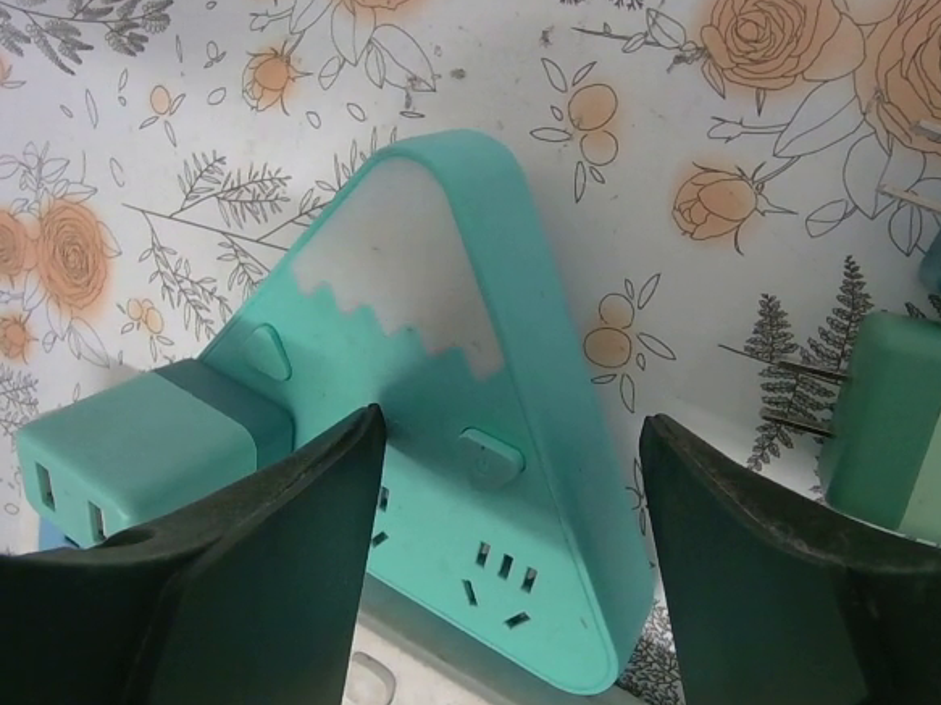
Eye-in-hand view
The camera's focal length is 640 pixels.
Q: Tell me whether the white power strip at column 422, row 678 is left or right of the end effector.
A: left
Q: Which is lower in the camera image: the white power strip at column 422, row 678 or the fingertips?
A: the white power strip at column 422, row 678
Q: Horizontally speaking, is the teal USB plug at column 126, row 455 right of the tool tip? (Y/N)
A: N
